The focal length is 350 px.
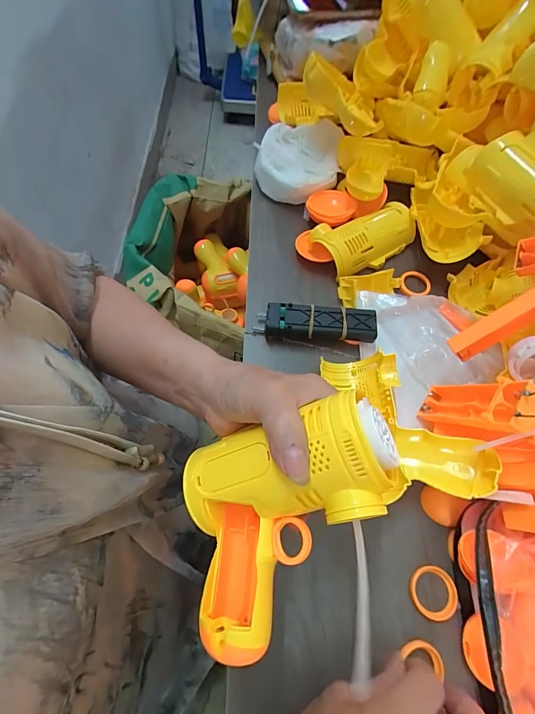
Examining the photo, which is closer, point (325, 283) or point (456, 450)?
point (456, 450)

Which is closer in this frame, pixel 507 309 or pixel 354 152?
pixel 507 309

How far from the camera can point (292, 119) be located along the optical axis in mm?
481

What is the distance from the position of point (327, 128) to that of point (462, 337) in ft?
1.130

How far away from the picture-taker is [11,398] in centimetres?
15.7

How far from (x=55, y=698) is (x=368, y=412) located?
0.198m

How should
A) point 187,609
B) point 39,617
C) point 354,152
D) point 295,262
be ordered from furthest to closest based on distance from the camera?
point 354,152 > point 295,262 > point 187,609 > point 39,617

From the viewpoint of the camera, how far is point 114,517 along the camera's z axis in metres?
0.206

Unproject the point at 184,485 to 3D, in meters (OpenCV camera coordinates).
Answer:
(-0.052, 0.082, 0.219)

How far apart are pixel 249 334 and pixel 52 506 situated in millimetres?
230

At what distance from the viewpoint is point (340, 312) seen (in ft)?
1.135

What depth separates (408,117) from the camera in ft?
1.301

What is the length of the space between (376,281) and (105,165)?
3.889 ft

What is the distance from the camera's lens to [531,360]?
0.895ft

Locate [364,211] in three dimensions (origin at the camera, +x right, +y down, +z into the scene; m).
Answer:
(0.115, -0.171, 0.409)

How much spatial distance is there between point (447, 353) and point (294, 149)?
1.068 ft

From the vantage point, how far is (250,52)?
150.2 centimetres

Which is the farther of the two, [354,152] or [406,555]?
[354,152]

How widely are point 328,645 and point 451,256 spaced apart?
380 millimetres

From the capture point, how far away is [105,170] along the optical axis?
1.186 metres

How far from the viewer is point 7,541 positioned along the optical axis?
0.144 metres

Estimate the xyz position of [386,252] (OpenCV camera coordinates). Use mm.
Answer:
(139, -122, 404)

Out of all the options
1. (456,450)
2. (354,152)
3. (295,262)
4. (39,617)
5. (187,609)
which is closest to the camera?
(39,617)
